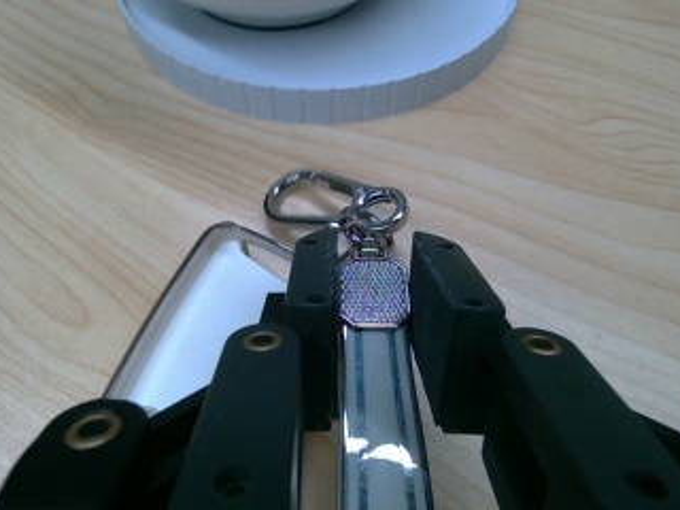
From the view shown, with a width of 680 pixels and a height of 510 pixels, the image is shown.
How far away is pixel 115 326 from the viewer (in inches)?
5.00

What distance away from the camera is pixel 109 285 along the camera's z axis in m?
0.133

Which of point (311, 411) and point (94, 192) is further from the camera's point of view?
point (94, 192)

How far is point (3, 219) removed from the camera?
14.3cm

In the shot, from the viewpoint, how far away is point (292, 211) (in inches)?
5.79

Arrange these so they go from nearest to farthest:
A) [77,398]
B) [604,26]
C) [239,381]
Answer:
[239,381], [77,398], [604,26]

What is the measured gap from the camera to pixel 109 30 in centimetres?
18.8

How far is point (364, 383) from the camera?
85 mm

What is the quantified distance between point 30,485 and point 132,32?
172 millimetres

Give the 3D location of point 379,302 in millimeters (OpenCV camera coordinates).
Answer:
(9, 10, 102)

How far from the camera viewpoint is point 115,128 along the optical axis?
163 mm

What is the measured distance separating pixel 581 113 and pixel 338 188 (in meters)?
0.096

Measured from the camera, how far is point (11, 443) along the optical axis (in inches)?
4.41

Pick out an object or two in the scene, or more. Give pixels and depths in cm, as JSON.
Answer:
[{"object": "lanyard", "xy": [372, 351], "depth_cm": 9.1}]

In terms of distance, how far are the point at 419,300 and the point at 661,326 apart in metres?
0.084

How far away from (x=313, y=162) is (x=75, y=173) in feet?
0.260

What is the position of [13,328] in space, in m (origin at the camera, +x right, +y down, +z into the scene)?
(-0.090, 0.020, 0.126)

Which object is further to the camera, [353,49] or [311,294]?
[353,49]
